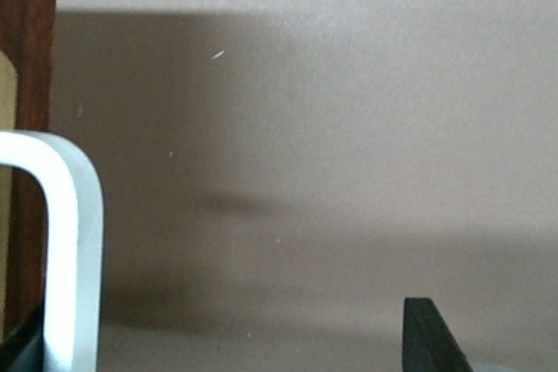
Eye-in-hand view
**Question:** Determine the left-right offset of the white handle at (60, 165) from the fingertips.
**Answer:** That's 3.9 centimeters to the left.

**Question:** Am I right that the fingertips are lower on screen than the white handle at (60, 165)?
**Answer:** Yes.

